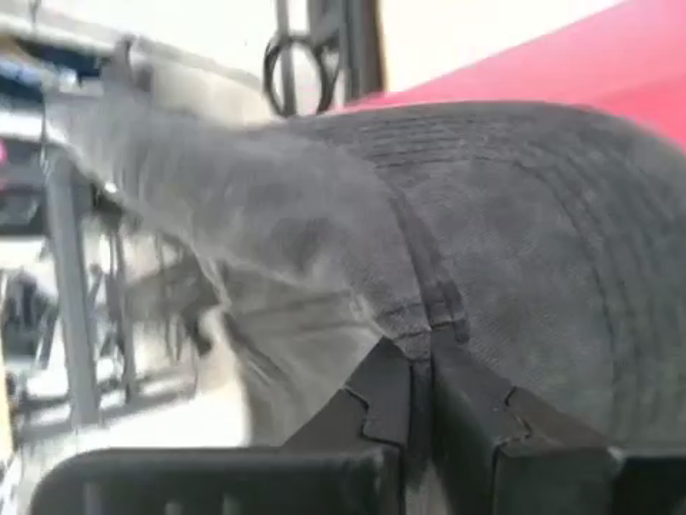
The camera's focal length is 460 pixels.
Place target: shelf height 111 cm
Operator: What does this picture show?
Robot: A black gripper is at a dark grey fabric item with stitched seams, which looks like a cap.
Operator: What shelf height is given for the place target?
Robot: 111 cm
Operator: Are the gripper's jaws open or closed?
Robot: Closed or nearly closed
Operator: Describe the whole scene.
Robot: A dark grey fabric item with rows of curved stitching, resembling a cap, fills much of the view in front of a black gripper. A bright pink or red surface is at the upper right. The background is blurry, with grey metal frames and a pale floor on the left.
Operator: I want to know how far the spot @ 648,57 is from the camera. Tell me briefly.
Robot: Around 18.5 cm.
